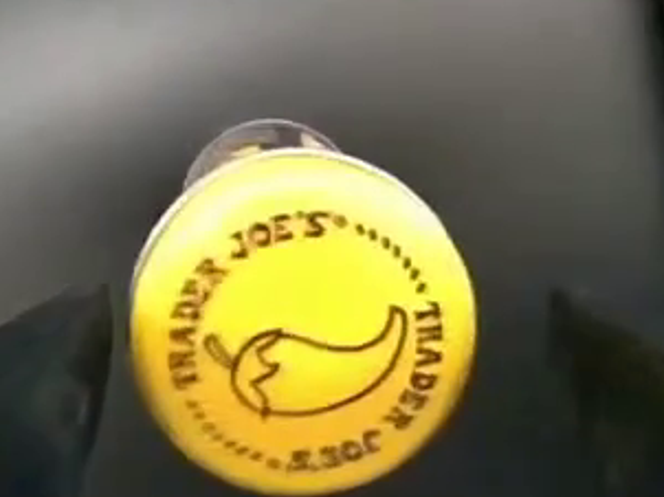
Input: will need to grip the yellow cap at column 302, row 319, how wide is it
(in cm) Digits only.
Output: 4.5
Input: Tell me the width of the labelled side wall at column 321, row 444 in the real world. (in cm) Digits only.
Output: not in frame
